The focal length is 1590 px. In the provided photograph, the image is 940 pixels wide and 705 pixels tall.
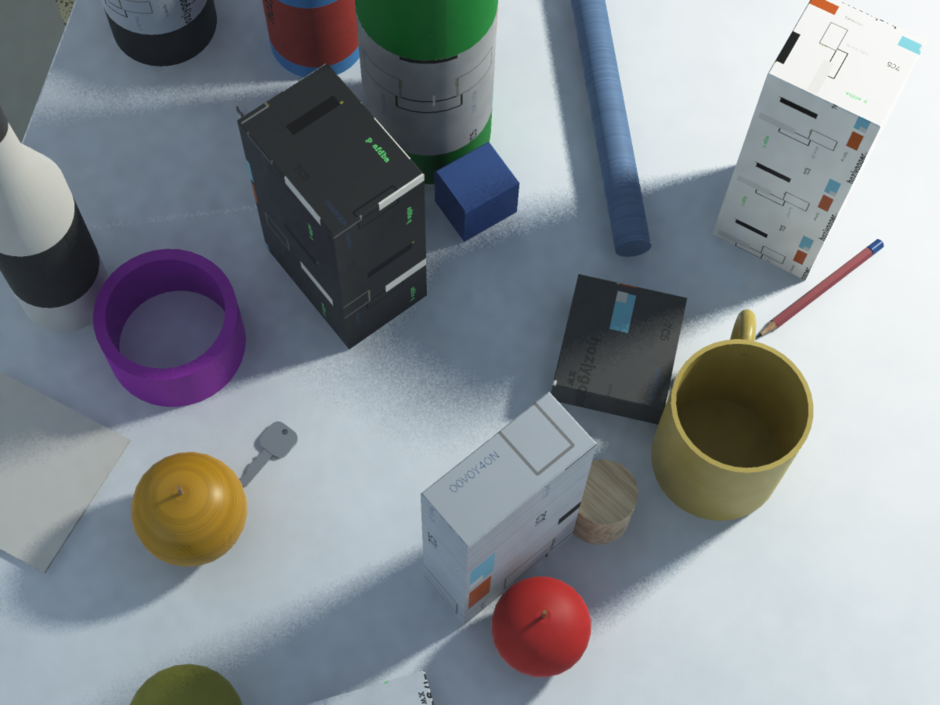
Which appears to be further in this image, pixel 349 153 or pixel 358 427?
pixel 358 427

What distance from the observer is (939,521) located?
101.6cm

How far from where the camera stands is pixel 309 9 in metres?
1.056

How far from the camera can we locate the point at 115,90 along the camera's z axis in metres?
1.129

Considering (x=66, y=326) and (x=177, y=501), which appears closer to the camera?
(x=177, y=501)

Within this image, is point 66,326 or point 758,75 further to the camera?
point 758,75

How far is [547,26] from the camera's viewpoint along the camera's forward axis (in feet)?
3.791

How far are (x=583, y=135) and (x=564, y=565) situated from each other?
1.025 ft

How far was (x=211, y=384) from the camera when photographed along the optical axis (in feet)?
3.364

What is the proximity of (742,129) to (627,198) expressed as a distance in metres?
0.115

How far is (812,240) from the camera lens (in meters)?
1.031

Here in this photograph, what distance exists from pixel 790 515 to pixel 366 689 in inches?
11.54

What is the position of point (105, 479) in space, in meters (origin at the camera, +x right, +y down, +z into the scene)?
(-0.233, 0.081, 1.016)

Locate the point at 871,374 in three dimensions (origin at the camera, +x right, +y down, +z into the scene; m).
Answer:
(0.266, 0.014, 1.054)

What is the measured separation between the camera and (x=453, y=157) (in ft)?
3.533

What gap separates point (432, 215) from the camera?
109.5cm

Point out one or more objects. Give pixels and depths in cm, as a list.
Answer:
- box (814, 131): 92.9 cm
- key (271, 448): 102.5 cm
